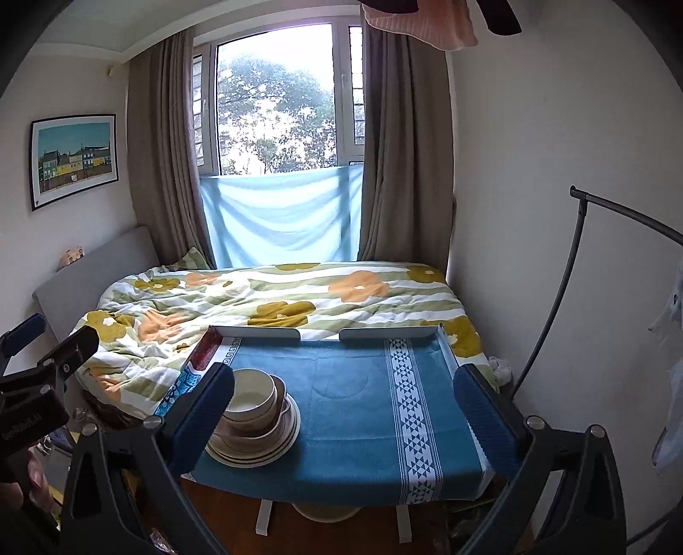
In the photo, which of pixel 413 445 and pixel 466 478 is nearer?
pixel 466 478

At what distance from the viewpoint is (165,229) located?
154.1cm

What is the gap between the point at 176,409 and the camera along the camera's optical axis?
76 millimetres

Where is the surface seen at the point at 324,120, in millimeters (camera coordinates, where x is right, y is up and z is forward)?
(-122, 1121, 1456)

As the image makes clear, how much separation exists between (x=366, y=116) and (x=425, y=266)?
3.036 ft

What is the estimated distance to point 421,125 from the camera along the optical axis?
1168 mm

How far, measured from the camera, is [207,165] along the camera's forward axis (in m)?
1.53

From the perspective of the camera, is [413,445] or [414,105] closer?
[413,445]

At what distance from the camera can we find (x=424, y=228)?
1.42 metres

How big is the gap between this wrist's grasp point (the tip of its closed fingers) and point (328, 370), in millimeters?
431

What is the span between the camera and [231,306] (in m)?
1.09

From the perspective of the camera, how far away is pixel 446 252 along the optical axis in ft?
4.70

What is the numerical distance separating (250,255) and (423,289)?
3.760ft

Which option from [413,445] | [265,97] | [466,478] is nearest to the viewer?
[466,478]

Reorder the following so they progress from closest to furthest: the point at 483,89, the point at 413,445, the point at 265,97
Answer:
1. the point at 413,445
2. the point at 483,89
3. the point at 265,97

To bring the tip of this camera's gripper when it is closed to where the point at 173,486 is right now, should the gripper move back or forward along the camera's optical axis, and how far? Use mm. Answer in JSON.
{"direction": "back", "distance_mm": 88}

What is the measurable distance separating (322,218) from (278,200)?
308mm

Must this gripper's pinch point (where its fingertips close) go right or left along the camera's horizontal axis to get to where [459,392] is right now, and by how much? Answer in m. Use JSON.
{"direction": "right", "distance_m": 0.053}

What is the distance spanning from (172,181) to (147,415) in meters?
1.50

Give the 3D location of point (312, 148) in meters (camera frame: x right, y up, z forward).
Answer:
(-0.200, 0.932, 1.526)

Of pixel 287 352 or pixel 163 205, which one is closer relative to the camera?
pixel 287 352

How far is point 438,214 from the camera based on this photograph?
1.35 m

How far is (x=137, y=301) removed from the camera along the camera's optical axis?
103.1cm

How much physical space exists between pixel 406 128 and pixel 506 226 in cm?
81.6

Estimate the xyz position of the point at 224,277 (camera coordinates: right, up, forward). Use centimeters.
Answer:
(-64.1, 7.6, 132.0)

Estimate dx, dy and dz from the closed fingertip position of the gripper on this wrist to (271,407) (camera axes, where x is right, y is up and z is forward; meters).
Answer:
(-0.109, -0.138, 0.231)

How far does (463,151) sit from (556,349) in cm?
100.4
